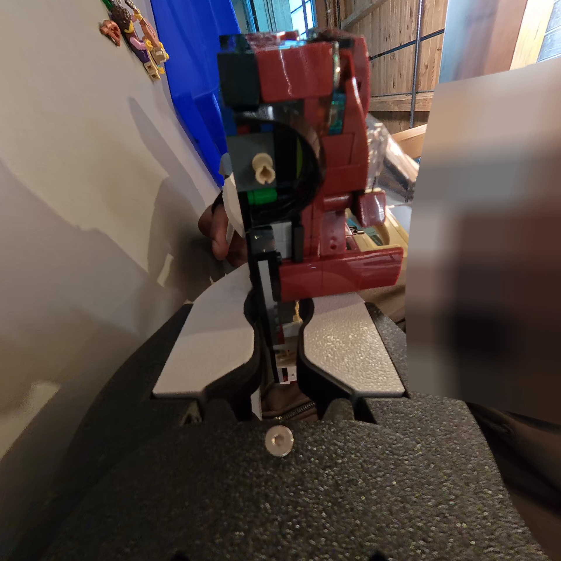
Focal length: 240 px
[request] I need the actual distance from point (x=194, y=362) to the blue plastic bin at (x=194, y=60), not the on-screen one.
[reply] 37.3 cm
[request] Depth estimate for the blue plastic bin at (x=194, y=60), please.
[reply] 28.8 cm
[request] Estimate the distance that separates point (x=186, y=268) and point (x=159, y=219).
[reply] 4.2 cm
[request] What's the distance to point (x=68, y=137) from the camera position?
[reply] 10.5 cm
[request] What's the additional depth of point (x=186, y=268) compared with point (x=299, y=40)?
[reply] 12.6 cm
